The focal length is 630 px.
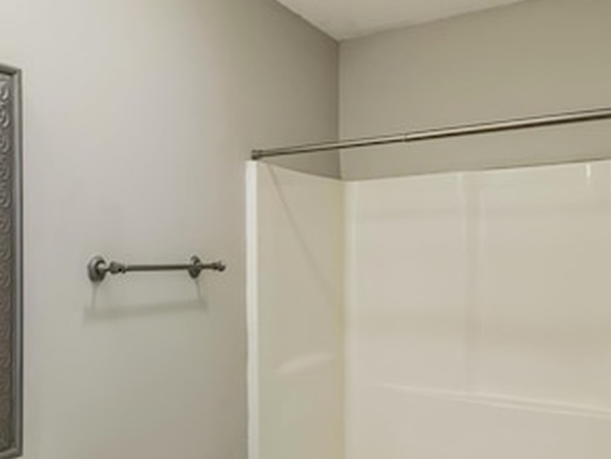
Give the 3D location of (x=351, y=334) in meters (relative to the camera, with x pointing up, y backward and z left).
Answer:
(-0.45, -2.69, -0.18)

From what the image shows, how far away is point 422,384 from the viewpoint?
2570 mm

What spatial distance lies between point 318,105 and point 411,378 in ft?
3.81

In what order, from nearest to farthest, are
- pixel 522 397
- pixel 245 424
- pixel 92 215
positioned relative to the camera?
pixel 92 215 → pixel 245 424 → pixel 522 397

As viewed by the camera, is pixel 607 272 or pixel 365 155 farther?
pixel 365 155

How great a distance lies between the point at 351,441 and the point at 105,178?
1.67m

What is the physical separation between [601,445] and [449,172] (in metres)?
1.10

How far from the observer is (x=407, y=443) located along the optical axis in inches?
101

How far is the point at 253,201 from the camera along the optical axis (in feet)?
6.93

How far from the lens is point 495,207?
250cm

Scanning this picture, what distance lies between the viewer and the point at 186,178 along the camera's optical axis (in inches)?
71.4

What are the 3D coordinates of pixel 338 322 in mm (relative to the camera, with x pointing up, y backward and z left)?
(-390, -2653, -122)

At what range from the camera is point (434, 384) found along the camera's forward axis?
2.55m

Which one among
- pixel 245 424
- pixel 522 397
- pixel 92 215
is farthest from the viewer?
pixel 522 397

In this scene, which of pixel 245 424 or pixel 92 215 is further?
pixel 245 424

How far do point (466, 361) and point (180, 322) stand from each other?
1.24m

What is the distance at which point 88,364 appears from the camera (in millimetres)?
1426

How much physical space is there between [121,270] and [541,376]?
1.64m

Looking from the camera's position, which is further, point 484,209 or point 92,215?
point 484,209

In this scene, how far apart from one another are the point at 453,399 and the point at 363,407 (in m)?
0.35

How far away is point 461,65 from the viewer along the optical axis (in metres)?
2.67

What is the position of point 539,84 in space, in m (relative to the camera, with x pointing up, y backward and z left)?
(0.52, -2.57, -0.82)

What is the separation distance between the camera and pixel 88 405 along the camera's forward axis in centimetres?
142
